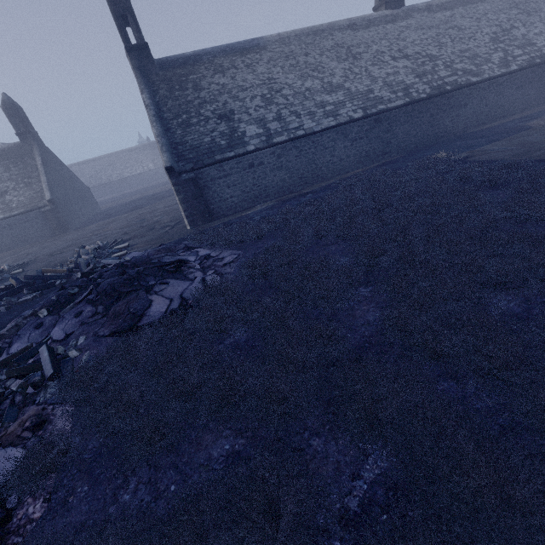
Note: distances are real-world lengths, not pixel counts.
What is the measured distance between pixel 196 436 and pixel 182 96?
58.5 feet

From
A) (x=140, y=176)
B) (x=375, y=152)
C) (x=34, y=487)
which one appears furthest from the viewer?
(x=140, y=176)

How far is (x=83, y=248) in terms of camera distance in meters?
14.3

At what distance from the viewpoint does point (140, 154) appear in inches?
2717

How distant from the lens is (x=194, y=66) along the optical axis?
1691 centimetres

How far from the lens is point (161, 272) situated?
8.61 meters

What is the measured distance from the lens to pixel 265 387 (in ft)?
12.8

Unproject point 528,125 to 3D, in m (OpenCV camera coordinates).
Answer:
(14.79, -8.49, 15.75)

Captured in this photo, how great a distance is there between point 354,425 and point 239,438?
156cm

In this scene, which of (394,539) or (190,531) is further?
(190,531)

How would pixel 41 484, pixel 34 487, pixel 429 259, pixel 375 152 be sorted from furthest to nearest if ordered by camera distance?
pixel 375 152, pixel 429 259, pixel 41 484, pixel 34 487

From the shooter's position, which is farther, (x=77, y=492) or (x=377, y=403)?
(x=77, y=492)

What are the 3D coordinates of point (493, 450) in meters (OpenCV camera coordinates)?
(2.19, 1.76, 2.70)

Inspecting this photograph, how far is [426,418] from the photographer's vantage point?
292 centimetres

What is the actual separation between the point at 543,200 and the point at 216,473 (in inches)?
361

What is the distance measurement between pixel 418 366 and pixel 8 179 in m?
37.0

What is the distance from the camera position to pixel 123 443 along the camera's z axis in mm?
3881

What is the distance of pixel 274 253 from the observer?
7.85 m

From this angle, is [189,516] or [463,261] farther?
[463,261]

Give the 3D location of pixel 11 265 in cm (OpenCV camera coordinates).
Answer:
(-1702, -47, 1777)

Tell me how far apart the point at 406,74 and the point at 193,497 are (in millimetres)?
23146

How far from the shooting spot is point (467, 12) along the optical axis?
21.3m

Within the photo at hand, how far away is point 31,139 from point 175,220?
2303 cm
